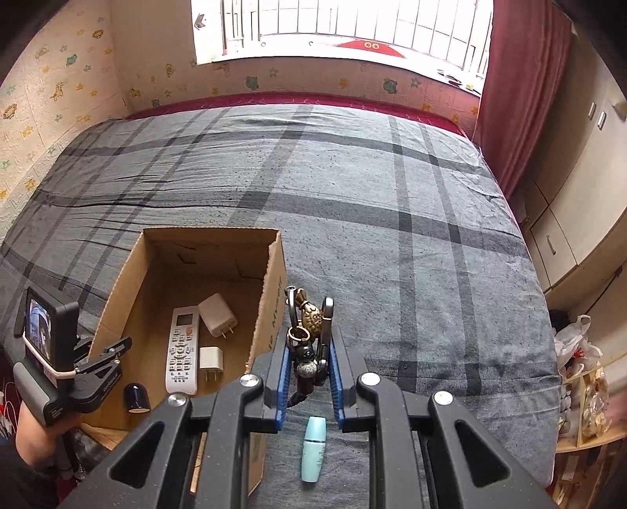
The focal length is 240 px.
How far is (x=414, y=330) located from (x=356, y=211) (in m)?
0.253

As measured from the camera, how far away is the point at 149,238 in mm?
302

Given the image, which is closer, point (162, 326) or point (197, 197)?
point (162, 326)

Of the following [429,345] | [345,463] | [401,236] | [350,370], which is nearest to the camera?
[350,370]

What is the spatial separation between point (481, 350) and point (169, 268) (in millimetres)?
528

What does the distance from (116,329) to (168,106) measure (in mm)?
1466

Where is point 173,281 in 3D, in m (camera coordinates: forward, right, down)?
(0.366, -0.233, 0.017)

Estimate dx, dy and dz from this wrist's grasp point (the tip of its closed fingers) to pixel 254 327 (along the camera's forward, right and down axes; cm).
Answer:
(19.8, -7.9, 4.2)

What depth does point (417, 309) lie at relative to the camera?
346 mm

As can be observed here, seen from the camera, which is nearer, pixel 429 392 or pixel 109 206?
pixel 429 392

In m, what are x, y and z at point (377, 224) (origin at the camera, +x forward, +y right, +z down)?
(0.439, 0.130, -0.090)

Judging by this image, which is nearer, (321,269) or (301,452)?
(301,452)

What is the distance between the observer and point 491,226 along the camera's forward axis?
44.5 cm

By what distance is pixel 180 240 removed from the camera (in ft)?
1.003

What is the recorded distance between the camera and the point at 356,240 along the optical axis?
16.49 inches

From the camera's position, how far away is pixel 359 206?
464 mm

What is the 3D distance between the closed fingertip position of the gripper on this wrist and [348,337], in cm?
20.8

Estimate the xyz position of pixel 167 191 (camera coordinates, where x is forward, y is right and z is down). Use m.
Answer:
(0.508, -0.355, -0.202)

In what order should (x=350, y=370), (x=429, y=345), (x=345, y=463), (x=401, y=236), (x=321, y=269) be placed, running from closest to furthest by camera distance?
(x=350, y=370), (x=345, y=463), (x=429, y=345), (x=321, y=269), (x=401, y=236)

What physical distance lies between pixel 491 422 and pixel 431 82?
130.4 cm

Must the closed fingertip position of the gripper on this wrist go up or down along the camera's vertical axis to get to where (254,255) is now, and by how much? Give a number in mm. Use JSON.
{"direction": "up", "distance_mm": 58}

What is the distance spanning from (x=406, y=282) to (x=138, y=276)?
0.412 m

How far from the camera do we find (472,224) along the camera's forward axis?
1.486ft

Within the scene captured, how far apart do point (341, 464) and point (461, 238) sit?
462mm

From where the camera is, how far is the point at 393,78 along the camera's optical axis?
2.710 feet

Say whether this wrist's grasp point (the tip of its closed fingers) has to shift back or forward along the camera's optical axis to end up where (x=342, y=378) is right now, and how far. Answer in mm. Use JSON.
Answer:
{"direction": "back", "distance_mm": 51}

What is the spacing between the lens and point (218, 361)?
0.279 metres
